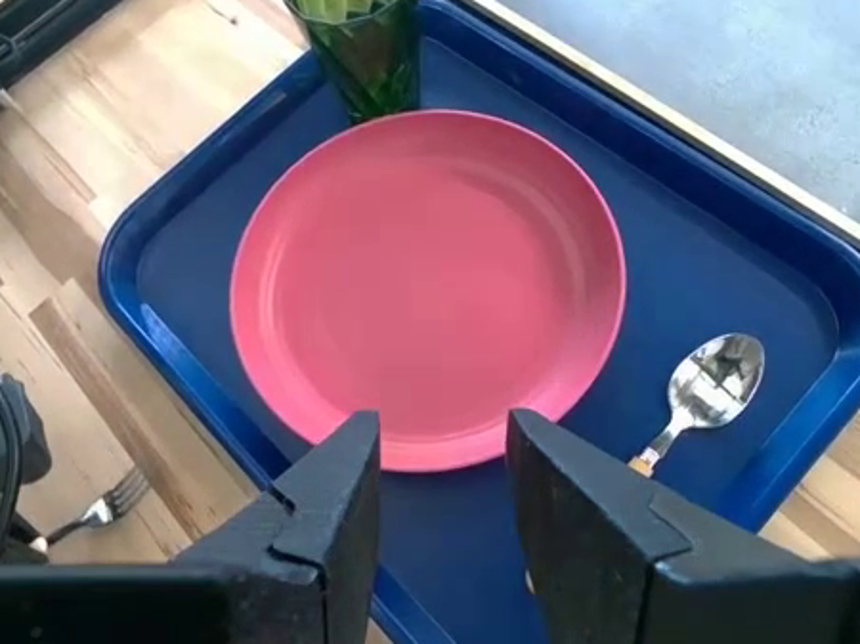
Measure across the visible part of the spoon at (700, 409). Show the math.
Real size ≈ 3.7 cm
Edges: (671, 380), (718, 427)
Size in pixels = √((718 - 671)² + (427 - 380)²) = 66 px
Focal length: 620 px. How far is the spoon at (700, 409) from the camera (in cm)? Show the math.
Depth = focal length × real size / size in pixels = 620 × 3.7 / 66 = 34.8 cm
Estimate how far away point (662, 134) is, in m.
0.42
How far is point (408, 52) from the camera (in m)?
0.43
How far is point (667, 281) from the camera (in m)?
0.41
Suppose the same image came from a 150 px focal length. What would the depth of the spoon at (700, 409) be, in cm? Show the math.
Depth = focal length × real size / size in pixels = 150 × 3.7 / 66 = 8.4 cm
